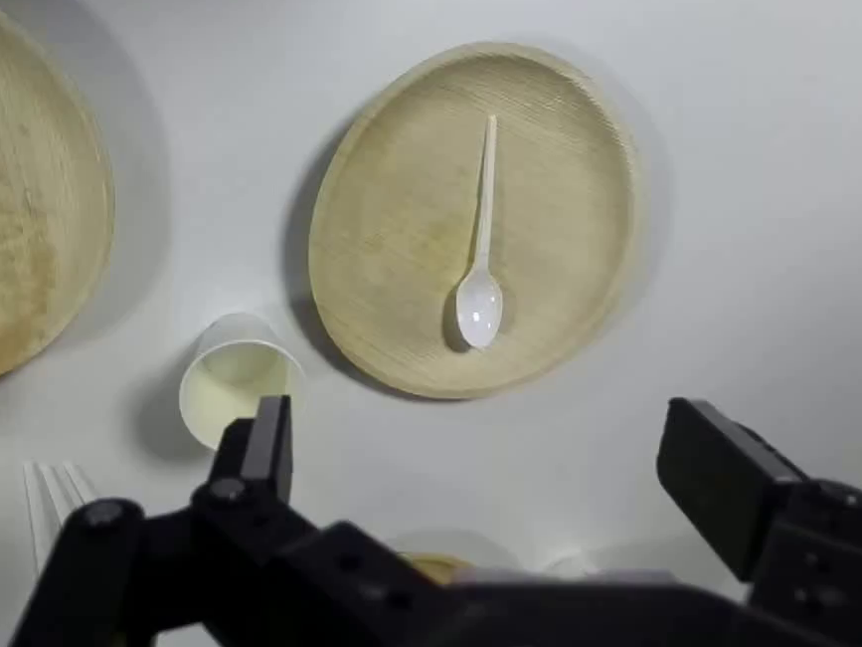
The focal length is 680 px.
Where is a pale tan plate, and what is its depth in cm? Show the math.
Location: (389, 229)
Opposite edges: (474, 44), (474, 398)
Size in pixels = 398 - 44 = 354 px
Physical size: about 25.3 cm
Distance = focal length * physical size / size in pixels = 680 * 25.3 / 354 = 48.6 cm
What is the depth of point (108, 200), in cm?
42.4
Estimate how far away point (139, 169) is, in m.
0.443
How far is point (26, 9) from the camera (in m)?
0.401
